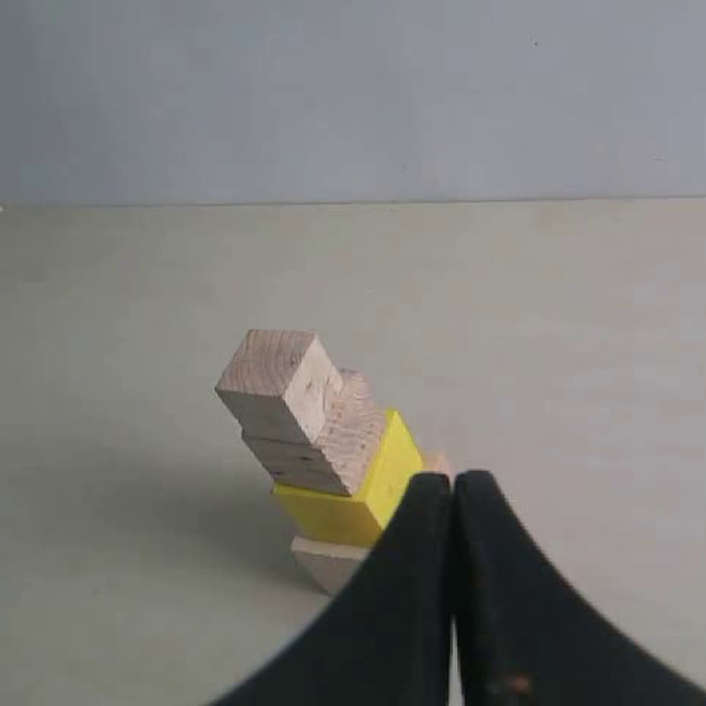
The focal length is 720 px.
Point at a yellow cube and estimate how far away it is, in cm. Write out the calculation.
Location: (352, 521)
Edge pixels: (300, 530), (418, 452)
Apparent span = sqrt((418 - 300)^2 + (530 - 452)^2) = 141 px
Real span: about 8.3 cm
Distance = focal length * real span / apparent span = 720 * 8.3 / 141 = 42.4 cm
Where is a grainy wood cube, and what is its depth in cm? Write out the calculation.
Location: (280, 383)
Edge pixels: (232, 361), (331, 407)
Apparent span = sqrt((331 - 232)^2 + (407 - 361)^2) = 109 px
Real span: about 5.3 cm
Distance = focal length * real span / apparent span = 720 * 5.3 / 109 = 35.0 cm
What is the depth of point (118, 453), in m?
0.638
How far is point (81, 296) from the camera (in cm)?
80.7
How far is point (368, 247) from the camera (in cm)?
74.4
